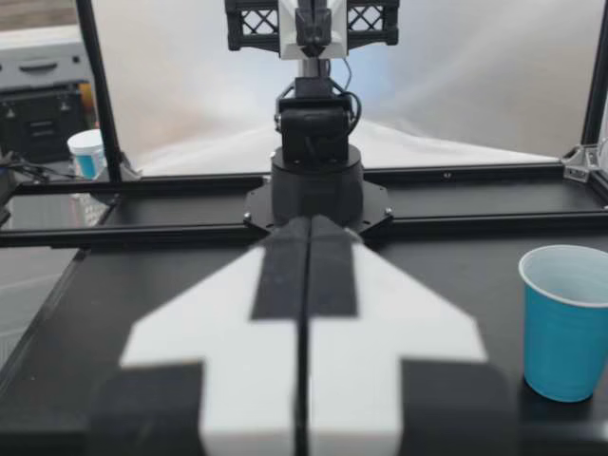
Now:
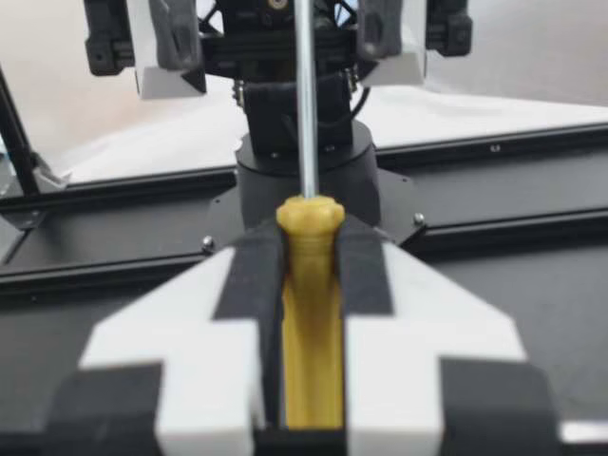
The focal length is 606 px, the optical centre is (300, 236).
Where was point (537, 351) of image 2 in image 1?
[450, 288]
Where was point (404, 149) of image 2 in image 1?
[383, 170]
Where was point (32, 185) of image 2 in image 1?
[117, 175]
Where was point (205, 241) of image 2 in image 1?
[246, 215]
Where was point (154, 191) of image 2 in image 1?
[204, 186]
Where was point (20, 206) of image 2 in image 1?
[107, 189]
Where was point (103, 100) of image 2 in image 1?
[171, 119]
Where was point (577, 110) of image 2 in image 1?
[510, 154]
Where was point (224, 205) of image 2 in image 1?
[258, 195]
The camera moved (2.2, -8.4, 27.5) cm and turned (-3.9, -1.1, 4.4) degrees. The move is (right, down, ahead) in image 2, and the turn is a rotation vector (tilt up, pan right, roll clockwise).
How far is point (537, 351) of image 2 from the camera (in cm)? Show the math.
Same point in image 1: (450, 288)
Lens distortion: small
Without the rotation = (450, 288) rotated by (3.9, 1.1, -4.4) degrees = (464, 235)
Parallax in y = 235 - 351 = -116 px
Pixels from centre = 235 - 236 = -1 px
Depth = (focal length × move down - pixels from centre × move ahead) / parallax = (606 × (-8.4) - (-1) × 27.5) / (-116) = (-5090.4 - (-27.5)) / (-116) = -5062.9 / (-116) = 43.6 cm
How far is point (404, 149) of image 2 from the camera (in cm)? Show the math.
Same point in image 1: (383, 170)
Lens distortion: small
Without the rotation = (383, 170) rotated by (3.9, 1.1, -4.4) degrees = (389, 121)
Parallax in y = 121 - 149 = -28 px
Pixels from centre = 121 - 236 = -115 px
Depth = (focal length × move down - pixels from centre × move ahead) / parallax = (606 × (-8.4) - (-115) × 27.5) / (-28) = (-5090.4 - (-3162.5)) / (-28) = -1927.9 / (-28) = 68.9 cm
